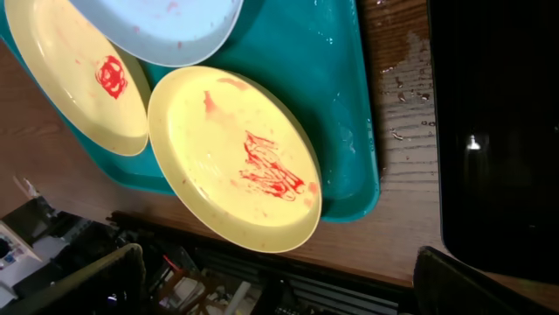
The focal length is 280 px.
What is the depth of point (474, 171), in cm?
17.3
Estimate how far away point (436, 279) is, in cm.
8.2
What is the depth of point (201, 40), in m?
0.21
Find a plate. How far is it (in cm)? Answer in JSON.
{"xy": [236, 157], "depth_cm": 26.4}
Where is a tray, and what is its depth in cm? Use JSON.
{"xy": [292, 47], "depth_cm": 18.4}
